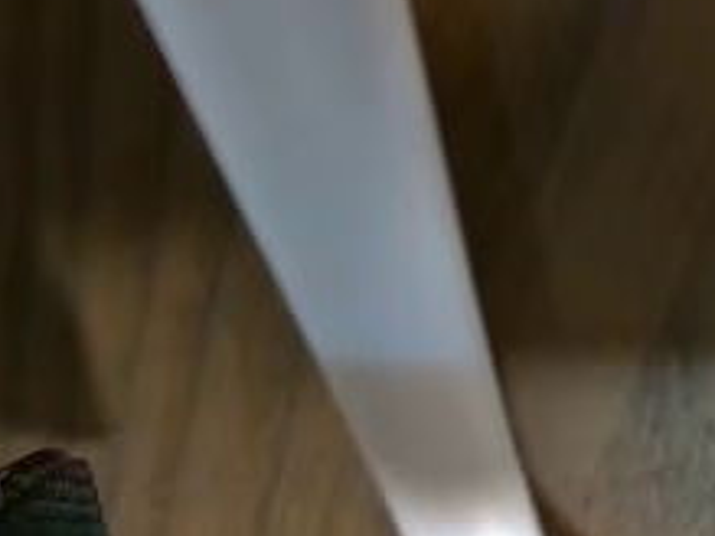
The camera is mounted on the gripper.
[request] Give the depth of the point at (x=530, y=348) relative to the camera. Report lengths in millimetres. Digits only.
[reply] 99
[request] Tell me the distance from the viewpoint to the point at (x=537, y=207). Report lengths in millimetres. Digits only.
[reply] 92
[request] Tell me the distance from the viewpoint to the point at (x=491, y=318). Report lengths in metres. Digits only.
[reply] 0.099
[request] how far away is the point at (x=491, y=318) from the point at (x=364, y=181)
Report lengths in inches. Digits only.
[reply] 0.7
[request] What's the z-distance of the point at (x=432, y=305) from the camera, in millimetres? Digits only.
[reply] 96
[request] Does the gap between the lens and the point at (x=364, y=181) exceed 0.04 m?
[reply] Yes.
